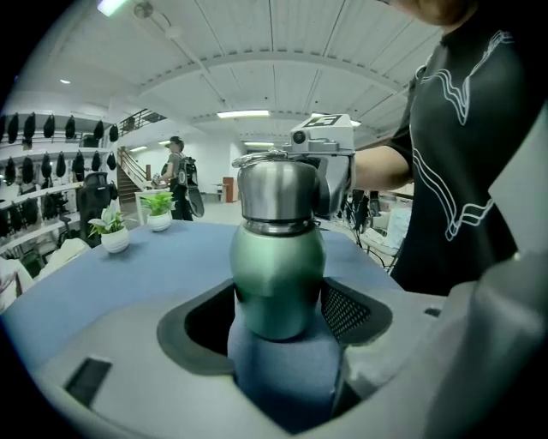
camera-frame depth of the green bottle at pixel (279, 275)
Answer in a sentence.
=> Seen from the camera, the green bottle at pixel (279, 275) lies at a depth of 0.09 m.
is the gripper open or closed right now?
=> The gripper is open, with its two jaws spread apart.
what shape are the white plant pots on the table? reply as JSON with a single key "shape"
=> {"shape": "round"}
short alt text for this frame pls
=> Wrist camera view of a metal container over a blue table
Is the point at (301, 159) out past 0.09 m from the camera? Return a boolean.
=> true
